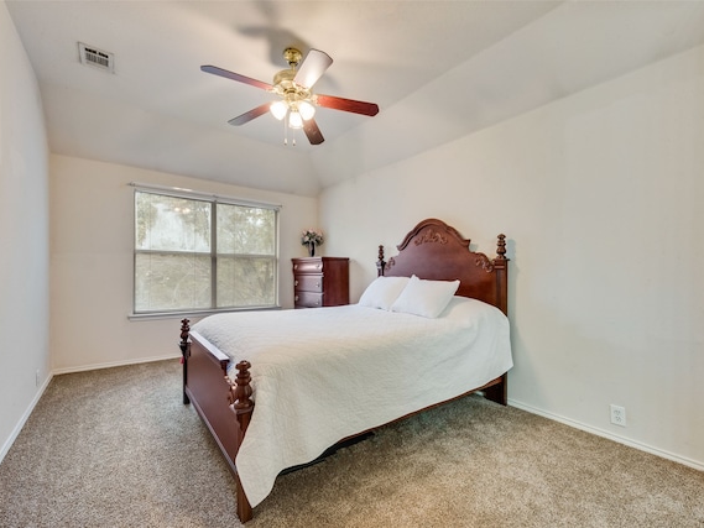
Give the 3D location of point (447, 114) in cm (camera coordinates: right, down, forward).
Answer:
(91, -142, 305)

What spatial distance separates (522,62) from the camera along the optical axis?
2.37 m

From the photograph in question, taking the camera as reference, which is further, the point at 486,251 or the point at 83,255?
the point at 83,255

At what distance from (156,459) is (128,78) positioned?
3.07 m

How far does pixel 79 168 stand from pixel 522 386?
5116 mm

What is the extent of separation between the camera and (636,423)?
6.92 feet

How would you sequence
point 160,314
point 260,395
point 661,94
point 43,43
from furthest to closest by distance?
point 160,314 → point 43,43 → point 661,94 → point 260,395

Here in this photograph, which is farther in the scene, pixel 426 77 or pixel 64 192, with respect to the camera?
pixel 64 192

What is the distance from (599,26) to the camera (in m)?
1.99

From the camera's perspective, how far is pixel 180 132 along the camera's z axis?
3.81 meters

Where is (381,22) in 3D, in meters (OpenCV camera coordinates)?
(0.20, -1.60, 2.14)

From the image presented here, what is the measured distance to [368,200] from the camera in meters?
4.43

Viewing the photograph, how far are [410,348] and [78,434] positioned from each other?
2.38m

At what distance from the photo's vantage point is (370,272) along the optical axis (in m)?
4.38

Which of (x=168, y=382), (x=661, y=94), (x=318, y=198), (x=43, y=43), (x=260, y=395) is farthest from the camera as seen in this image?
(x=318, y=198)

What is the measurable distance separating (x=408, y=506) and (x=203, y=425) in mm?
1614

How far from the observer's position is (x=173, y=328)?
423 cm

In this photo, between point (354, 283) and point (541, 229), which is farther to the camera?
point (354, 283)

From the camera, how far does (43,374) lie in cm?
313

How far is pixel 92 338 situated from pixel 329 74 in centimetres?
385

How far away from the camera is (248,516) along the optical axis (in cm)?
150

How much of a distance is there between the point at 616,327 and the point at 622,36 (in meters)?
1.88

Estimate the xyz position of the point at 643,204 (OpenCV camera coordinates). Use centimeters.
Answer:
(192, -39, 208)
